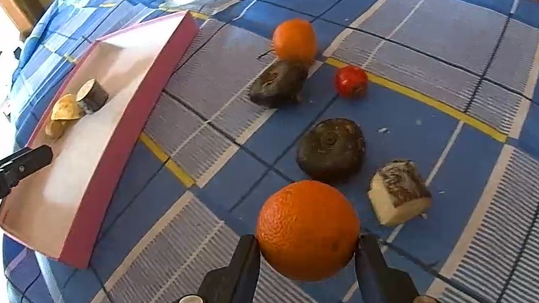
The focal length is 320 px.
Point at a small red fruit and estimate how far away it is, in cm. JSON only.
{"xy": [352, 80], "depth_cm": 22.6}
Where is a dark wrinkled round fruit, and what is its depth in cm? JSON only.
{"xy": [332, 150], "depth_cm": 19.4}
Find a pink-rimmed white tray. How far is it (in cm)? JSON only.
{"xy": [56, 211], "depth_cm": 24.2}
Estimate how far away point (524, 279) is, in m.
0.143
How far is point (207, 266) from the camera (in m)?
0.189
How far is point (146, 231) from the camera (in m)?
0.210
